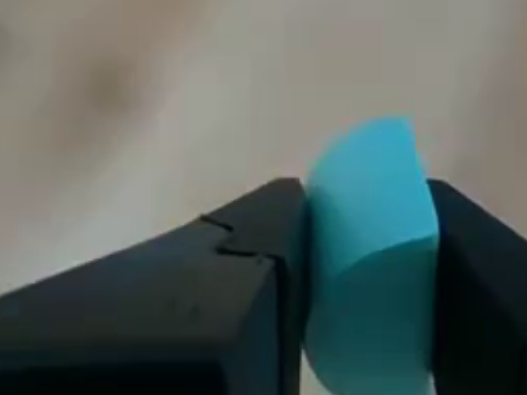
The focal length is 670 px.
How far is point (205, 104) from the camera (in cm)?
21.1
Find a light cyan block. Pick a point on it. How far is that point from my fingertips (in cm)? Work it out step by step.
Where the fingertips would meet: pixel (352, 217), depth ~ 11.0 cm
Light cyan block: pixel (368, 263), depth ~ 8.7 cm
Forward = object depth - fingertip depth = 8.7 - 11.0 = -2.3 cm
Right of the fingertips ~ 0.0 cm
Down from the fingertips ~ 0.2 cm
Distance = sqrt(forward**2 + right**2 + down**2) = sqrt((-2.3)**2 + 0.0**2 + 0.2**2) = 2.3 cm
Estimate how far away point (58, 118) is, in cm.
20.2
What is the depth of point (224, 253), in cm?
7.9
